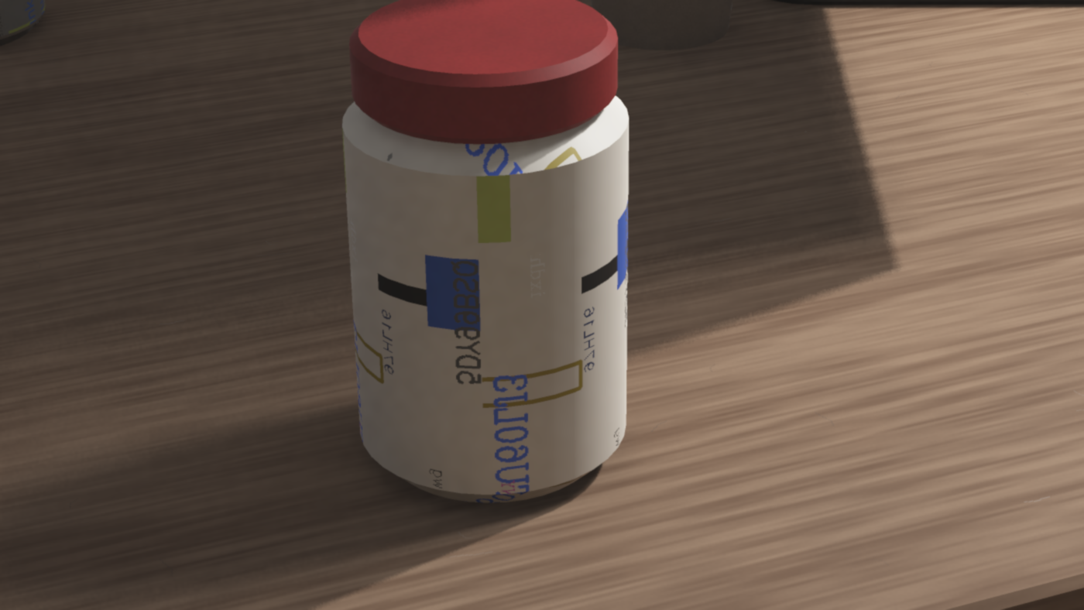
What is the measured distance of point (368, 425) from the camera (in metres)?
0.467

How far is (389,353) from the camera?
1.474 ft

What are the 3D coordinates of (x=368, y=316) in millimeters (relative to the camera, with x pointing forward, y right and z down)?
(452, -37, 3)

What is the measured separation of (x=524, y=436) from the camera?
1.476 ft

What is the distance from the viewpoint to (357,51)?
431 mm

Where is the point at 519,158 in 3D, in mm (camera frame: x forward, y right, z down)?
(423, -4, -29)

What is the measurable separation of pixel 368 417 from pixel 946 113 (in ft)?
0.878

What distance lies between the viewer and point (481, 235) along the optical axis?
0.427 metres

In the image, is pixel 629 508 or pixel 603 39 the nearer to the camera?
pixel 603 39

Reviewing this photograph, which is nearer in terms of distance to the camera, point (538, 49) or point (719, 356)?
point (538, 49)

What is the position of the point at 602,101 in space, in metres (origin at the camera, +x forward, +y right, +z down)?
(0.432, 0.012, -0.042)

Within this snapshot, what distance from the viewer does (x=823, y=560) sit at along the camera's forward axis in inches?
17.43

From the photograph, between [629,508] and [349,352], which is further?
[349,352]

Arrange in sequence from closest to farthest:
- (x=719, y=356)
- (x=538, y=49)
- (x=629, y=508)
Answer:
(x=538, y=49)
(x=629, y=508)
(x=719, y=356)

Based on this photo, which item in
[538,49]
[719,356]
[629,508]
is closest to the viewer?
[538,49]

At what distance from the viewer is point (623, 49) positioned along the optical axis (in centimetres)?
71.2

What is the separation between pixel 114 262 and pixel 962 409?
9.09 inches

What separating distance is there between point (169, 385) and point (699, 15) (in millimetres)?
269

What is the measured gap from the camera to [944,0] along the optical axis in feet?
2.447

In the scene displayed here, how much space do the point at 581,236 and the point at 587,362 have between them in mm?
31

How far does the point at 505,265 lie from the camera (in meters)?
0.430

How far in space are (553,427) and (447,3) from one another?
94mm

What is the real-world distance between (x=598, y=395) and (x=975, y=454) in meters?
0.090
